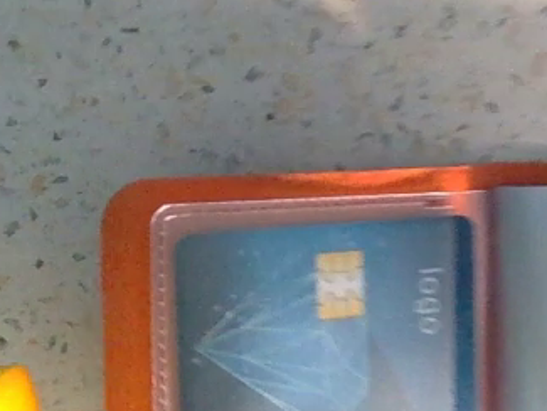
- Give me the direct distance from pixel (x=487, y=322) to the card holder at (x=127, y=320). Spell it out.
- three inches
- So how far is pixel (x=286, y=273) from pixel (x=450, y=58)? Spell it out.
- two inches
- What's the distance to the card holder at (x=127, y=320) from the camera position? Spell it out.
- five inches
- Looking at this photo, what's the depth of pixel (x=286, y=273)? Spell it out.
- five inches
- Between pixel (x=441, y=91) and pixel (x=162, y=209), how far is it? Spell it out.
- two inches
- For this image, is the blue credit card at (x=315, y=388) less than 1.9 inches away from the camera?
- no
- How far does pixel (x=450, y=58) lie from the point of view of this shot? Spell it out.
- five inches
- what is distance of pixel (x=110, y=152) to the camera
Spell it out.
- five inches
